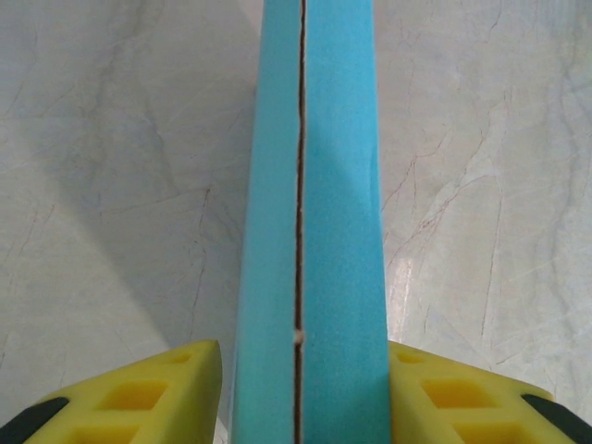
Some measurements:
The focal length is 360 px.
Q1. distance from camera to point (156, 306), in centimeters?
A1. 18.5 cm

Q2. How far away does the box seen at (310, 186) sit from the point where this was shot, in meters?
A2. 0.077 m

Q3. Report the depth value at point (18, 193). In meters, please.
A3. 0.187 m

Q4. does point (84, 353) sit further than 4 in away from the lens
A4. yes

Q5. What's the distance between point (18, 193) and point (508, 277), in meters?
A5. 0.294 m

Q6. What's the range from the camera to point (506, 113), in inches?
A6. 11.2 in

